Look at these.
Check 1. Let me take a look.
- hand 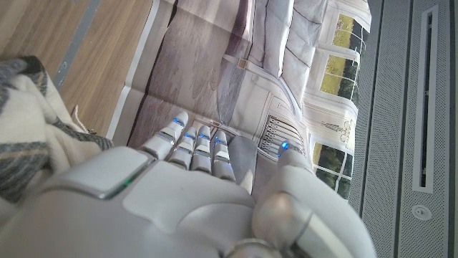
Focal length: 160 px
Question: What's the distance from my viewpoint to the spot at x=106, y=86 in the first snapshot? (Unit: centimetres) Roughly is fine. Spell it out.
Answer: thirty-four centimetres

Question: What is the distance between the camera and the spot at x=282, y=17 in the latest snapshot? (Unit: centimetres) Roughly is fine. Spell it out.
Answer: sixty-two centimetres

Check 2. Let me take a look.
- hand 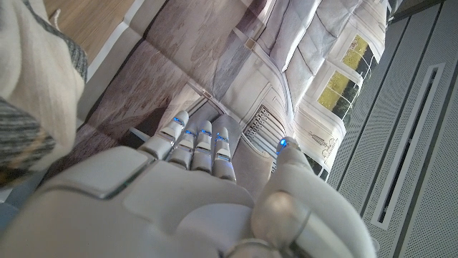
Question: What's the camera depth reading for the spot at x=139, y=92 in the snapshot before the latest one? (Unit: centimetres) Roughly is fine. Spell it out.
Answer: forty-three centimetres

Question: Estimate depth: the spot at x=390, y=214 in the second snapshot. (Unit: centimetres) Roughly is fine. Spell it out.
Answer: ninety-six centimetres

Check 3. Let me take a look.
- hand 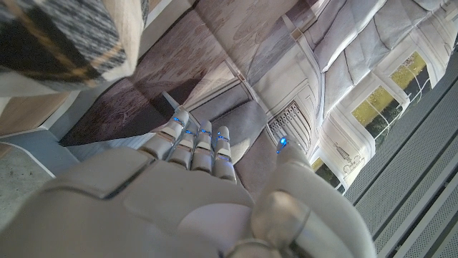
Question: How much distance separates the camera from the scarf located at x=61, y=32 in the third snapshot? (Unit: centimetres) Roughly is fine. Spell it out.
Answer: eight centimetres

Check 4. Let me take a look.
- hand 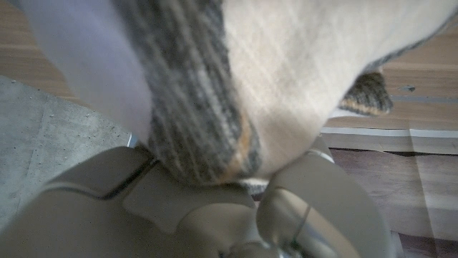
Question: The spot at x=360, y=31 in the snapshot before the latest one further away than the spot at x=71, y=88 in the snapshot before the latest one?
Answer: yes

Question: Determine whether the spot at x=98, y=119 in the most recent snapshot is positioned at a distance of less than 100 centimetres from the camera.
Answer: yes

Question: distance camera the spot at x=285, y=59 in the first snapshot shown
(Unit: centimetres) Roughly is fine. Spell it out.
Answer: sixty centimetres

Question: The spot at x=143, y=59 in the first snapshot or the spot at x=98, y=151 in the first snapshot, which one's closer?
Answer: the spot at x=98, y=151 in the first snapshot

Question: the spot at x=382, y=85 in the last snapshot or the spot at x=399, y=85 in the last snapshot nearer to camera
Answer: the spot at x=382, y=85 in the last snapshot

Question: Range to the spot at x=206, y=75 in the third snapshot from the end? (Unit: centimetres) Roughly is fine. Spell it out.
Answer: forty-four centimetres

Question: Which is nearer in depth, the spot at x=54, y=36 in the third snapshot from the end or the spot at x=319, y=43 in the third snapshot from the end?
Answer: the spot at x=54, y=36 in the third snapshot from the end

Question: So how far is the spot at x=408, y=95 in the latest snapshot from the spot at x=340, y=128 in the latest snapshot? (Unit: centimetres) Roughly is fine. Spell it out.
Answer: twenty centimetres

